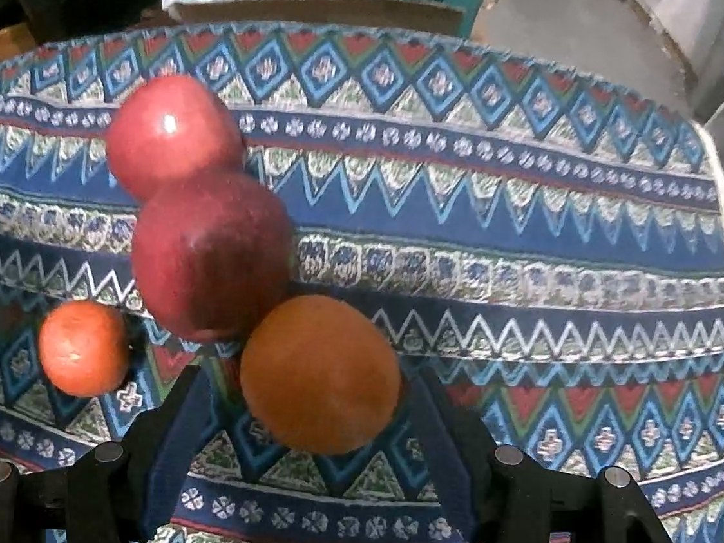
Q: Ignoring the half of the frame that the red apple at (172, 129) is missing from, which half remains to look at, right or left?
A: left
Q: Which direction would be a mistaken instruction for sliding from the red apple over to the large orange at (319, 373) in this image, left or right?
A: left
